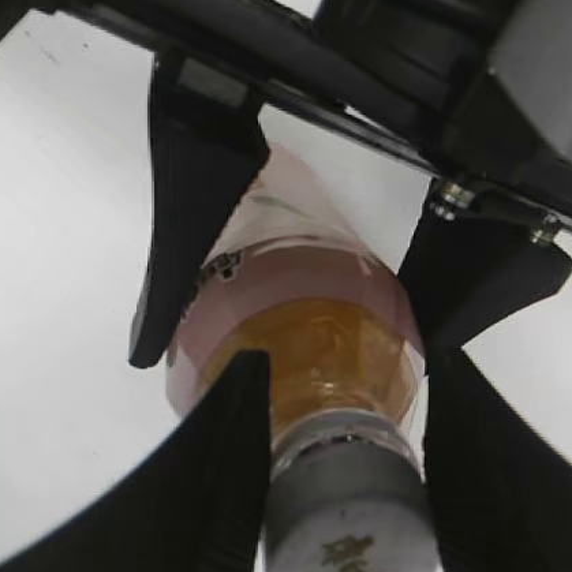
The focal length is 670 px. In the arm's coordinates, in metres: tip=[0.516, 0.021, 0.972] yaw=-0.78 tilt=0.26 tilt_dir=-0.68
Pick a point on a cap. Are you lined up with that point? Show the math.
Cap: pixel (348, 544)
Spot straight below the gripper: (351, 406)
Offset right in the picture ≈ -0.008 m
Offset up in the picture ≈ -0.005 m
Picture right, in the arm's axes = (cos(yaw), sin(yaw)) = (cos(-0.78), sin(-0.78)) = (0.711, -0.703)
Picture up, in the arm's axes = (-sin(yaw), cos(yaw)) = (0.703, 0.711)
Move = offset right · picture right + offset up · picture up = -0.008 · (0.711, -0.703) + (-0.005) · (0.703, 0.711) = (-0.009, 0.002) m
Target = tip + move = (0.516, 0.021) + (-0.009, 0.002) = (0.507, 0.023) m
Length of the move = √((-0.009)² + 0.002²) = 0.009 m
Lined up (within 0.02 m)? 0.009 < 0.02, so yes
